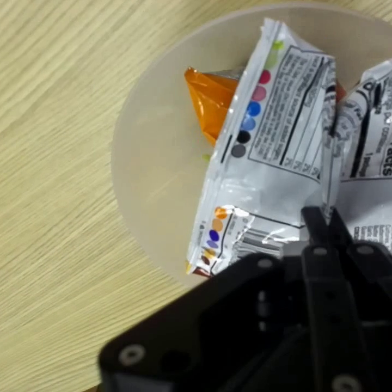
Prompt: In the actual world, the silver snack bag @ x=272, y=190 is how far from the point at x=45, y=374?
Response: 456 millimetres.

Prompt: What distance is the silver snack bag @ x=272, y=190 from the camera at?
Response: 168 millimetres.

Prompt: The point at x=370, y=244 is how far from the camera?
Response: 127 millimetres.

Prompt: Distance from camera: which is greater, the point at x=69, y=96 or the point at x=160, y=285?
Response: The point at x=160, y=285.

Prompt: what is distance of the point at x=132, y=129 to the camera
Response: 226 millimetres.

Prompt: how far between the point at x=27, y=158 and the point at x=370, y=244
Response: 293 millimetres.

